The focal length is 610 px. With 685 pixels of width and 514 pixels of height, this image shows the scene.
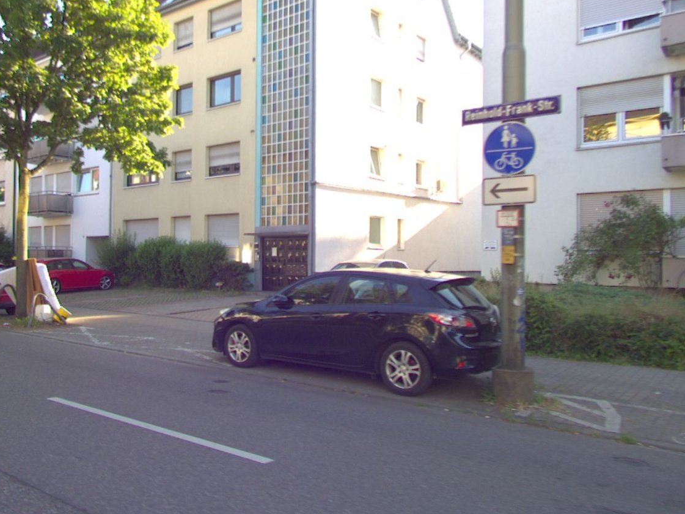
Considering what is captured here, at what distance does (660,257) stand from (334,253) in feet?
32.5

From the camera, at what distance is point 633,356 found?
1009 cm

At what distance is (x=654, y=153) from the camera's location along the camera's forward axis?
652 inches

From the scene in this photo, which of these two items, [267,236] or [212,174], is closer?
[267,236]

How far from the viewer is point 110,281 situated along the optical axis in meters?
24.9

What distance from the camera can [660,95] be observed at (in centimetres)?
1663

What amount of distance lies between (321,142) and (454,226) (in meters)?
11.7

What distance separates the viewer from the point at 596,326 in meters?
10.2

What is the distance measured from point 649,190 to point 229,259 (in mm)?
13870

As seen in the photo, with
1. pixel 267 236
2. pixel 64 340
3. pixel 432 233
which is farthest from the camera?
pixel 432 233

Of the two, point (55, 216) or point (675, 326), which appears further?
point (55, 216)

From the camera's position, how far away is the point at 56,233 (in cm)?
3062

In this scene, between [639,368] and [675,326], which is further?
[675,326]

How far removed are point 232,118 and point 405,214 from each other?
849 centimetres

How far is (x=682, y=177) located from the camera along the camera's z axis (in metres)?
16.3

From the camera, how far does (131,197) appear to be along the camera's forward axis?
26841 millimetres

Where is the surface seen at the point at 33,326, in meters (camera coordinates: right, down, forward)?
(-6.82, 1.50, 12.67)

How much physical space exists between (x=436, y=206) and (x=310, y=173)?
32.2 feet

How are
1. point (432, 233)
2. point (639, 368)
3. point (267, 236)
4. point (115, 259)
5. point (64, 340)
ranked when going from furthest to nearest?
point (432, 233)
point (115, 259)
point (267, 236)
point (64, 340)
point (639, 368)

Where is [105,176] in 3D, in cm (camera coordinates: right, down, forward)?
(-1147, -382, 2818)

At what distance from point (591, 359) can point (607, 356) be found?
0.22 meters

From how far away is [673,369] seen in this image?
31.2ft

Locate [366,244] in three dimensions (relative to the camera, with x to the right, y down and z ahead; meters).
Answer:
(0.88, -0.48, 24.22)
